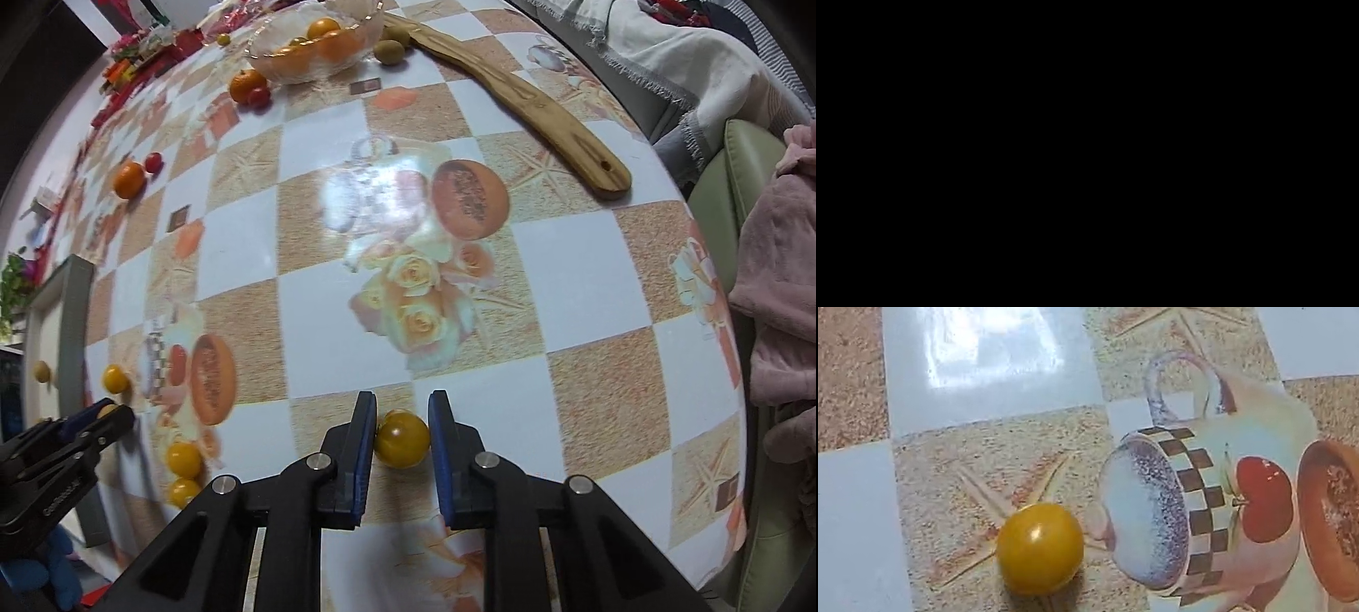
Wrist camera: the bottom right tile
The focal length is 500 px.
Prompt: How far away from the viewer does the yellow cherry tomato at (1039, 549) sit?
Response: 11.7 cm

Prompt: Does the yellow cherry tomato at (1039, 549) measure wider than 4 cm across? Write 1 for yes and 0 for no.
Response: 0

